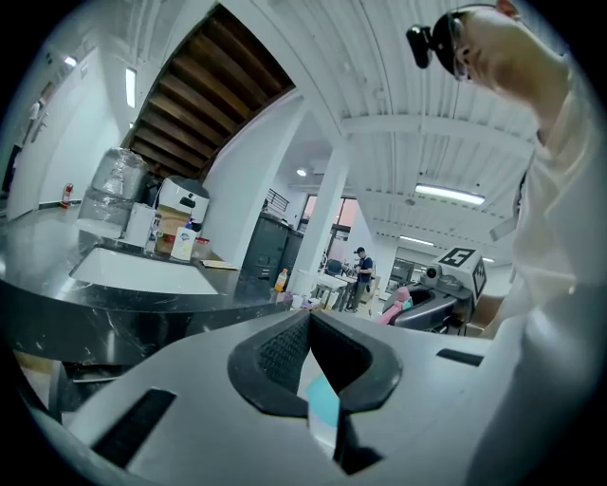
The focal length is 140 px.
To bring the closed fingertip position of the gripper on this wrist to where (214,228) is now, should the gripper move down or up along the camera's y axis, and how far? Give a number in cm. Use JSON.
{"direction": "up", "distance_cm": 20.1}

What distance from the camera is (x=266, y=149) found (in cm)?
122.6

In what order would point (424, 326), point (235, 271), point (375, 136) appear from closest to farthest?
point (424, 326) < point (235, 271) < point (375, 136)

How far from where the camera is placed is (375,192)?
3016 mm

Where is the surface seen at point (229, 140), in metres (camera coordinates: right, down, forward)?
(-1.054, -1.427, 1.610)

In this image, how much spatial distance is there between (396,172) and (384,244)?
10.428ft

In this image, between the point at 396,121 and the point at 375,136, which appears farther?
the point at 375,136

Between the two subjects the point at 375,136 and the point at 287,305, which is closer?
the point at 287,305

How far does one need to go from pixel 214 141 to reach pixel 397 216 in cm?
462.9

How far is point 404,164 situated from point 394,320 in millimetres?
2667

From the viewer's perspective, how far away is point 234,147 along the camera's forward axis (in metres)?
1.73

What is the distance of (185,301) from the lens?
0.28m

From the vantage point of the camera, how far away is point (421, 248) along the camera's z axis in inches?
167.08

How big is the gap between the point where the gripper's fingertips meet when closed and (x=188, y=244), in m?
0.69

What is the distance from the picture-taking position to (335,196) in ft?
5.75

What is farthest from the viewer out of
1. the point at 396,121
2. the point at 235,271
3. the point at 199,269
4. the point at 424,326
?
the point at 396,121

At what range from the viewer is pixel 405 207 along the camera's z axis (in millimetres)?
3136

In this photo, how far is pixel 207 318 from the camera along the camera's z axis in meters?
0.28

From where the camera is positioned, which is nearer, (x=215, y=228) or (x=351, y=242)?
(x=215, y=228)

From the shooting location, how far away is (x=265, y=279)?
1565 millimetres

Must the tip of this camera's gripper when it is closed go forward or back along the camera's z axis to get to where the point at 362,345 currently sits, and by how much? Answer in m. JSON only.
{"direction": "back", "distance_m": 0.050}

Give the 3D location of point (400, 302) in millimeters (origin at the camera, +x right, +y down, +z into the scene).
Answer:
(130, 82, 168)

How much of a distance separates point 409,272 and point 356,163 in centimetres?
420.4

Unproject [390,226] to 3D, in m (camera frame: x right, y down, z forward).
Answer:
(2.893, -0.552, 4.493)

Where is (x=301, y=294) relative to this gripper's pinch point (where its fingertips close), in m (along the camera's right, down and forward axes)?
(-0.048, 0.390, 1.062)

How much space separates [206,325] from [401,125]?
85.21 inches

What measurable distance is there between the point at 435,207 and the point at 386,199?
1130 mm
